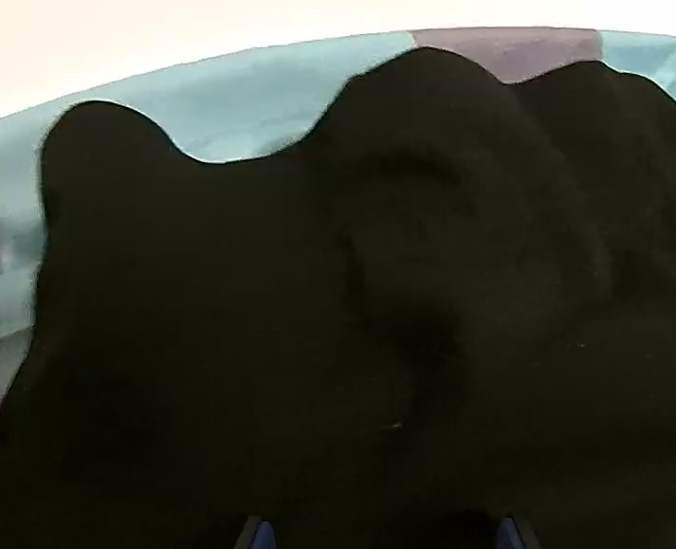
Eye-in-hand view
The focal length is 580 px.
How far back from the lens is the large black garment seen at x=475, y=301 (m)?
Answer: Approximately 0.150 meters.
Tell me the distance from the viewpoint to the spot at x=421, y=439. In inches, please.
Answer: 5.0 inches, roughly.
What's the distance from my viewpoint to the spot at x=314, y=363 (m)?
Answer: Its depth is about 0.145 meters.
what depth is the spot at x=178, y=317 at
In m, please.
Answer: The spot at x=178, y=317 sits about 0.146 meters away.
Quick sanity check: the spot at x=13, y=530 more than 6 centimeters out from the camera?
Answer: Yes
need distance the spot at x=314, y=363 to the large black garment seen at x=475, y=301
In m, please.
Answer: Just about 0.045 meters.
